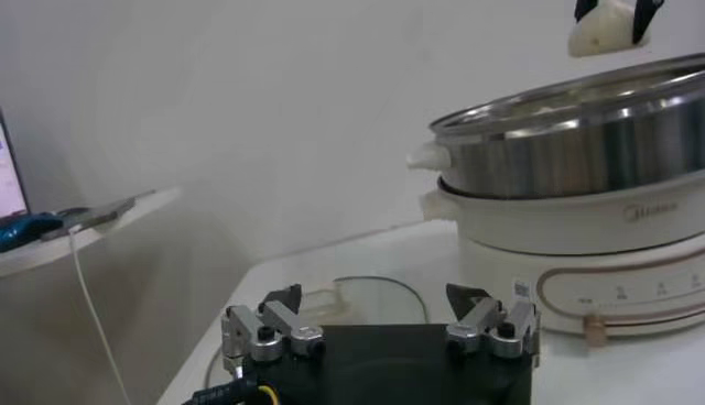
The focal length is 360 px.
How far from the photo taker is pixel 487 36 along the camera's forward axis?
0.674 meters

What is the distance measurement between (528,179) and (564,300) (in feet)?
0.383

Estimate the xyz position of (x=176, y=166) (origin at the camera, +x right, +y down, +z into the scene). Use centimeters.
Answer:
(-37.2, -8.8, 76.6)

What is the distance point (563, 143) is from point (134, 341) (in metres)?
0.995

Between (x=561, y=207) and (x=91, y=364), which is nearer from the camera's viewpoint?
(x=561, y=207)

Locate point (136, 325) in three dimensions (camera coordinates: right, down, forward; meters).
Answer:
(-0.523, 0.282, 0.870)

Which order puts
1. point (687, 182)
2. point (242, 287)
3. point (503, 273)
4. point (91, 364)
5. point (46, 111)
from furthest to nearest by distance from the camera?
point (91, 364), point (46, 111), point (242, 287), point (503, 273), point (687, 182)

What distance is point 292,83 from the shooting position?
71.1 cm

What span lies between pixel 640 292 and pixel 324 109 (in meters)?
0.579

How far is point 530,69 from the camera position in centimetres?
68.6

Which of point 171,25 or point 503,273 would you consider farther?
point 171,25

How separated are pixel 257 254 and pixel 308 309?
0.382m

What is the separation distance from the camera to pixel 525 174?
30.6 centimetres

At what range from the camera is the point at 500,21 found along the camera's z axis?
26.24 inches

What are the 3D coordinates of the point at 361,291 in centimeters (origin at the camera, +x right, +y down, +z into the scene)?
(1.4, 12.4, 54.8)

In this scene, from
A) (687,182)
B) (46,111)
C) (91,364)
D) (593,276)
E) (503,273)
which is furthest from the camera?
(91,364)

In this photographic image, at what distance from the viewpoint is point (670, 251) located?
0.288 metres

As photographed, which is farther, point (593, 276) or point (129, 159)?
point (129, 159)

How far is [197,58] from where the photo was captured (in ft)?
2.325

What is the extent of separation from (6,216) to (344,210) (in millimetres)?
643

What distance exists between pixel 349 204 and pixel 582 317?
50.8 cm

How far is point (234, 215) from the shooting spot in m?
0.789

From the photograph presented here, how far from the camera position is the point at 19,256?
0.369m
